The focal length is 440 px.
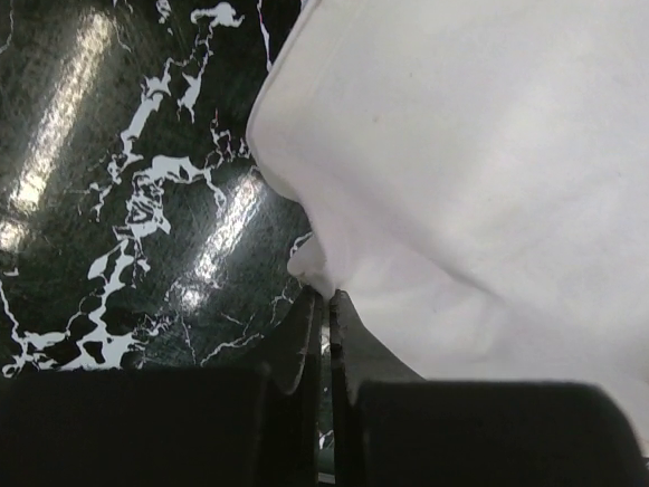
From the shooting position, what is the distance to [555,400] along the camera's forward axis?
0.033 m

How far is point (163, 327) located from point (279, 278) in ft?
0.244

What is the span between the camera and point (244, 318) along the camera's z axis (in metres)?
0.273

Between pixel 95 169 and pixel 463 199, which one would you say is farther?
pixel 463 199

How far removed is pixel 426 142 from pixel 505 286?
15.0 cm

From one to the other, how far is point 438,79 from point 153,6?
152 mm

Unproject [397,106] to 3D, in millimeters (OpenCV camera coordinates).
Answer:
(42, -78, 247)

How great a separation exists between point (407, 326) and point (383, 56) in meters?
0.182

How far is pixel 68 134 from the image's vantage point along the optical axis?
206mm

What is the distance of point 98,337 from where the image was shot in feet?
0.825

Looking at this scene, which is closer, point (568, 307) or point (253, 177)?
point (253, 177)

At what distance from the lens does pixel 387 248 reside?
0.297m

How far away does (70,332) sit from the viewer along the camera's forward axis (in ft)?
0.806

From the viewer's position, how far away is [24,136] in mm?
202

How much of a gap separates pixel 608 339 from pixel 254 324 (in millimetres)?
340

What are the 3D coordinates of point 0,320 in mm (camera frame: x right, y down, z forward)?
(-172, 41, 232)

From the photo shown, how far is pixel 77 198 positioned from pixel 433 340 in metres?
0.252

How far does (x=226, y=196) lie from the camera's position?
238 millimetres

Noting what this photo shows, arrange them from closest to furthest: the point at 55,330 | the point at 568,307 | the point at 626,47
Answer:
1. the point at 55,330
2. the point at 626,47
3. the point at 568,307

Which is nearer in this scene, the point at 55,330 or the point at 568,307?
the point at 55,330

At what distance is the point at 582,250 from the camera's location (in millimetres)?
344

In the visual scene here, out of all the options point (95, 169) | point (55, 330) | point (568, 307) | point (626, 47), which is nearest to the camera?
point (95, 169)

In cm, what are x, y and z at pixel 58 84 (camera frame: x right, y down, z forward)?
(-12.0, -7.2, 19.7)
